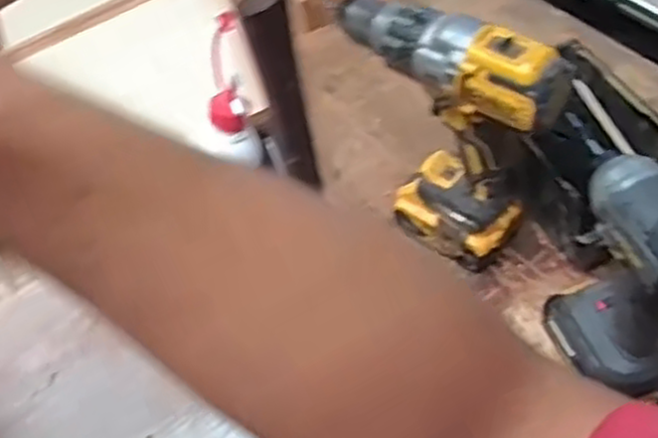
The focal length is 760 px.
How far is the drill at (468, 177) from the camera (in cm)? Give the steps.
Edges: (468, 17), (468, 268)
True span ≈ 23.0 cm
Span in the image = 268 − 17 = 251 px
Distance from the camera = focal length × true span ÷ span in the image = 760 × 23.0 ÷ 251 = 69.6 cm
